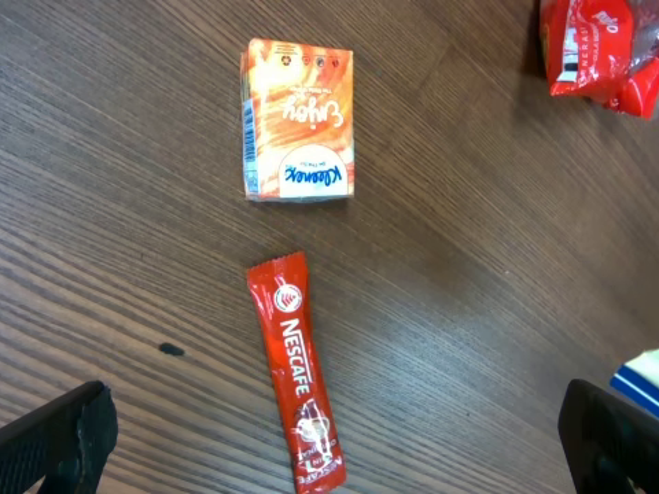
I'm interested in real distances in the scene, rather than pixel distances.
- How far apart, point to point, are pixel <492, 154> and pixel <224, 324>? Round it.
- approx. 21 cm
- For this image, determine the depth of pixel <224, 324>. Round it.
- approx. 24 cm
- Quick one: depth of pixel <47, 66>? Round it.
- approx. 19 cm
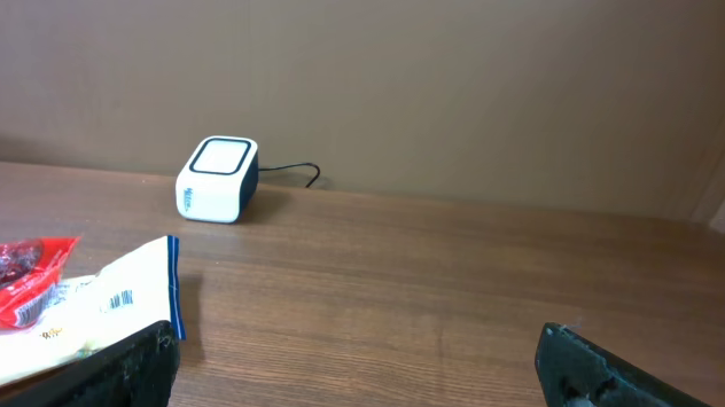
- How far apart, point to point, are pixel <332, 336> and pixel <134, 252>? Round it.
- approx. 21 cm
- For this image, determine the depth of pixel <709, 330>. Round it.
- approx. 38 cm
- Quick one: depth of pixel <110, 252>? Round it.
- approx. 43 cm
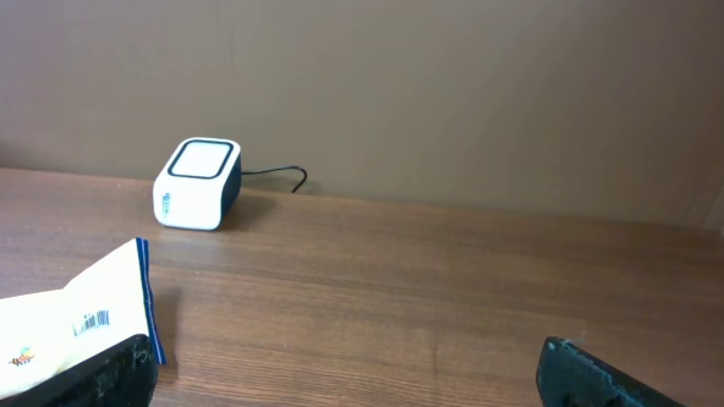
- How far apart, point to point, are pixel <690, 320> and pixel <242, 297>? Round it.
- approx. 46 cm
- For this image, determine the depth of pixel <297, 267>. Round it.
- approx. 45 cm
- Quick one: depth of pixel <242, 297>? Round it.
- approx. 39 cm
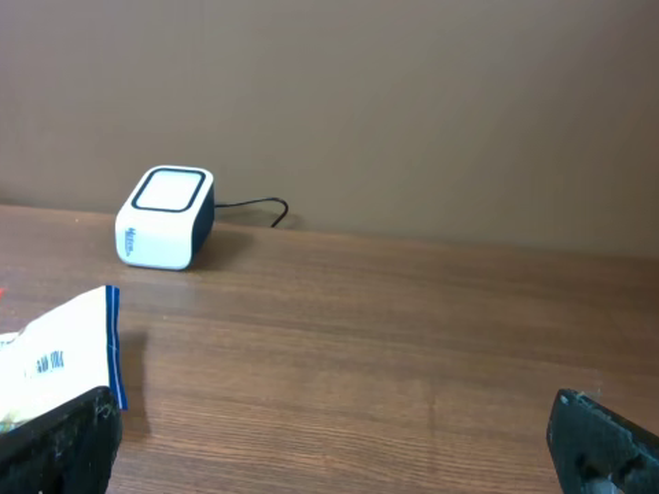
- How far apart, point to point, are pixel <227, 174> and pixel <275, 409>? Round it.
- approx. 38 cm
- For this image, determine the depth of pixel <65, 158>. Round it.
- approx. 64 cm
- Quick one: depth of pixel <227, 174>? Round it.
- approx. 62 cm
